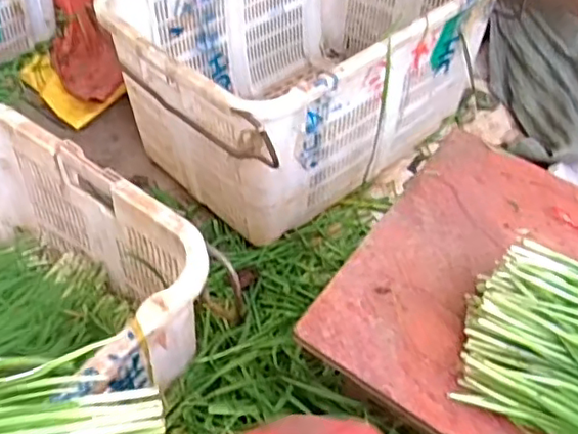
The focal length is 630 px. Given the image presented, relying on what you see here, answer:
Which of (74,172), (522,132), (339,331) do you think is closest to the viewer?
(339,331)

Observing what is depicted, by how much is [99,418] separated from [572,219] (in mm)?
590

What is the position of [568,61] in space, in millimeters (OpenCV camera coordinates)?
(641, -357, 1488)

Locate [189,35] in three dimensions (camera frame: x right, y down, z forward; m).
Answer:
(-0.209, -0.381, 1.306)

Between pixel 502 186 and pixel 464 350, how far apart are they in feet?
0.802

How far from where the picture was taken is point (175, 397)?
754 millimetres

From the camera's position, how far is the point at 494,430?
57.6 centimetres

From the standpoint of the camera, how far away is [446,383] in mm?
601

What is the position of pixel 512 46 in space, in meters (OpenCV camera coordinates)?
(0.538, -0.413, 1.556)

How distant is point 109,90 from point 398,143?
61.6cm

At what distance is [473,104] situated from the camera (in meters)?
1.464

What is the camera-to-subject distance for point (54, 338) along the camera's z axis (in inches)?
33.12

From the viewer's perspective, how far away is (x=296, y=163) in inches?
41.15

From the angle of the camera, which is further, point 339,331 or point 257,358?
point 257,358

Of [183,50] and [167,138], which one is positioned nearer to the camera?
[167,138]

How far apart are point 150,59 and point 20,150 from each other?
263mm

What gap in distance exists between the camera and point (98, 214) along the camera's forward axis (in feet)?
2.733

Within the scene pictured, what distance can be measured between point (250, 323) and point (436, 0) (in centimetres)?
87.5

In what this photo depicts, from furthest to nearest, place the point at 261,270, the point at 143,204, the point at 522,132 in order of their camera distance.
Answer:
the point at 522,132, the point at 261,270, the point at 143,204

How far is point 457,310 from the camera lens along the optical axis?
25.57 inches

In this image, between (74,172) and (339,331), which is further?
(74,172)

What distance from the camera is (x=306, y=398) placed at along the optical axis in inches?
28.09

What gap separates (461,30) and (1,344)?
94.6 centimetres
